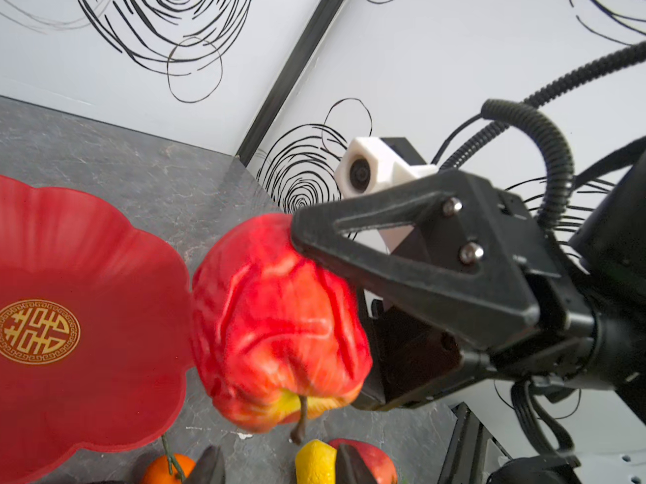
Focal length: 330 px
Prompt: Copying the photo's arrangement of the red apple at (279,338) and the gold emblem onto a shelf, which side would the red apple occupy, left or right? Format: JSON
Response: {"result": "right"}

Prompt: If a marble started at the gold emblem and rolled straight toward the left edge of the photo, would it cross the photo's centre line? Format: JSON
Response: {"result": "no"}

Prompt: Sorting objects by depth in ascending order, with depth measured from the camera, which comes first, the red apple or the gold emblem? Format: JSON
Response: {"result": "the red apple"}

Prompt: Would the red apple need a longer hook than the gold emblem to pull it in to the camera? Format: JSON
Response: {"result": "no"}

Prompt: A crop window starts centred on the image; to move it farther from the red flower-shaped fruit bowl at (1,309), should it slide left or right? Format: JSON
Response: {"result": "right"}

